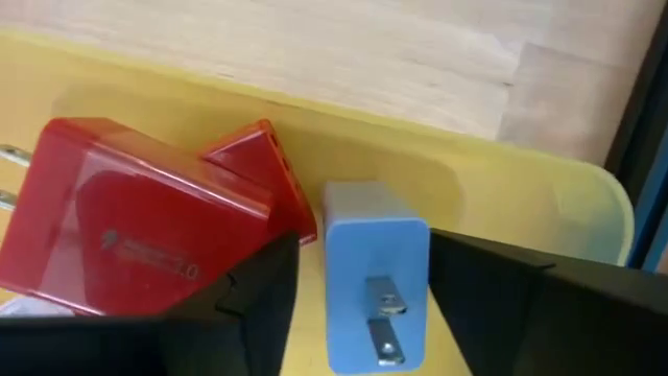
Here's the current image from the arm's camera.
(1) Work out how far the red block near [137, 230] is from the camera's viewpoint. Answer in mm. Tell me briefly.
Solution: Approximately 86 millimeters.
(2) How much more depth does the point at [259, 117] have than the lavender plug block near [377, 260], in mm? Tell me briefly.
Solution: Estimated 47 millimeters.
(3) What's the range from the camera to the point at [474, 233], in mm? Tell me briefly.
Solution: The point at [474, 233] sits about 148 millimeters away.
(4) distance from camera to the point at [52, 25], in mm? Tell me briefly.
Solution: Roughly 122 millimeters from the viewpoint.
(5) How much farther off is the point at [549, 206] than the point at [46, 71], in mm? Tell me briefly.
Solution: It's 23 millimeters deeper.
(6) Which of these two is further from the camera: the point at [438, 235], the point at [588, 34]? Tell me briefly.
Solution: I think the point at [588, 34].
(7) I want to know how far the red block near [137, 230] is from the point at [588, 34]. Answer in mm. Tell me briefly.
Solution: About 175 millimeters.
